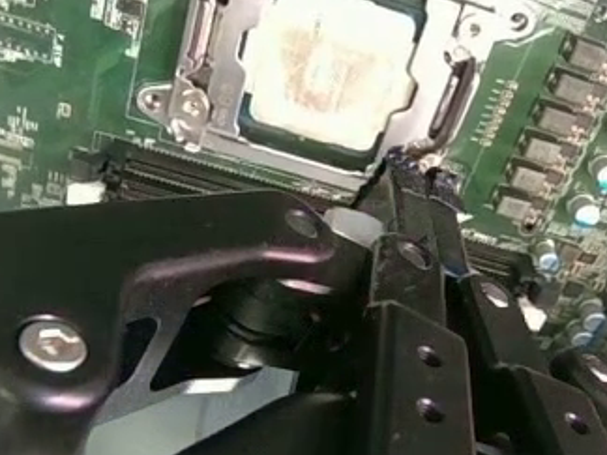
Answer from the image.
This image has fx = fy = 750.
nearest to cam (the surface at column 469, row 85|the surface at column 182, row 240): the surface at column 182, row 240
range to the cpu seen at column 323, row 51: 8 inches
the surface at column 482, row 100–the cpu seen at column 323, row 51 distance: 2 inches
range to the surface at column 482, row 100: 9 inches
